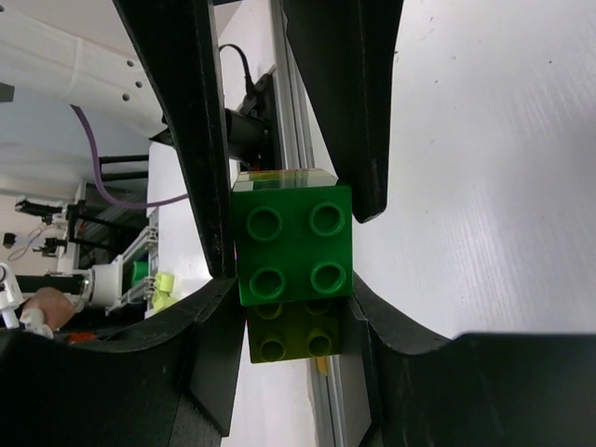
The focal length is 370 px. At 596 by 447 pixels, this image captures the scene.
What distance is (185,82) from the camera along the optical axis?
0.066 metres

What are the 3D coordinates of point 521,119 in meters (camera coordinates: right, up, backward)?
(0.145, 0.068, -0.245)

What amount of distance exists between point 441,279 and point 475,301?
0.096 ft

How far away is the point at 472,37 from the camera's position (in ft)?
0.920

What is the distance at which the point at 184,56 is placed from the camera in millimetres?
64

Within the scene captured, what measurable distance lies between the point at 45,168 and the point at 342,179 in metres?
3.072

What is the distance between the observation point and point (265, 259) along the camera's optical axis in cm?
9.6

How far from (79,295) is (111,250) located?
1.374m

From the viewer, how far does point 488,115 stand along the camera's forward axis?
0.263m

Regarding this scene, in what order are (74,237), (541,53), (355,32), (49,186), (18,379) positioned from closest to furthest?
1. (18,379)
2. (355,32)
3. (541,53)
4. (74,237)
5. (49,186)

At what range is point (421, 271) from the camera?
29.1 cm

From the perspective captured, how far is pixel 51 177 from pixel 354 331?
3.174 meters

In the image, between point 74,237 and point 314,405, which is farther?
point 74,237

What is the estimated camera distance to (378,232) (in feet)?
1.084

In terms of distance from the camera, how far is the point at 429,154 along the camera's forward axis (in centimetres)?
29.9

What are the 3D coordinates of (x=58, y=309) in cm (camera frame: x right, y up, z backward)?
(-59.8, -21.4, -87.1)

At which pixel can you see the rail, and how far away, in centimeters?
(291, 113), 46.5 centimeters

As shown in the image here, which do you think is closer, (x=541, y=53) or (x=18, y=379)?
(x=18, y=379)
